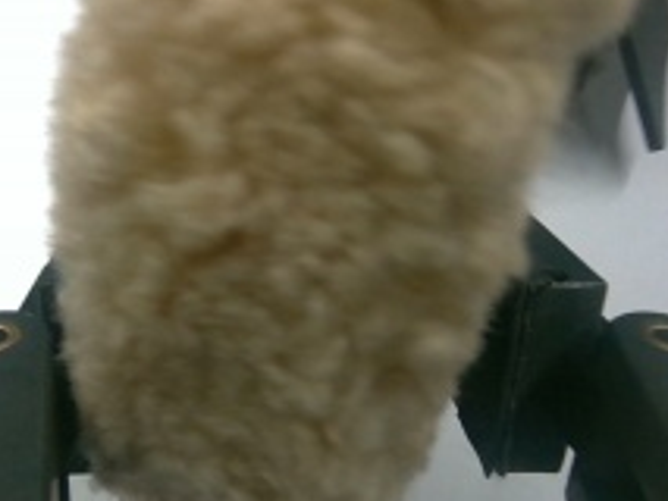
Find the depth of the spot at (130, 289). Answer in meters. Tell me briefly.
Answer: 0.066m.
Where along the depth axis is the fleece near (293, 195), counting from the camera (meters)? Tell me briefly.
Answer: Estimated at 0.062m.
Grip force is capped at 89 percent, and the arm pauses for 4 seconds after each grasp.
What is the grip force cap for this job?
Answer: 89 percent
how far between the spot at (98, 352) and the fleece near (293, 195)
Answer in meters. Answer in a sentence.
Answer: It comes to 0.028m.
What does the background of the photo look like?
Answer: The background is a plain, pale white-to-grey surface.
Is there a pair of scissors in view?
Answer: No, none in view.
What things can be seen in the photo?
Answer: A fluffy tan object, dark gripper parts on both sides, and a blurry dark shape at the upper right.
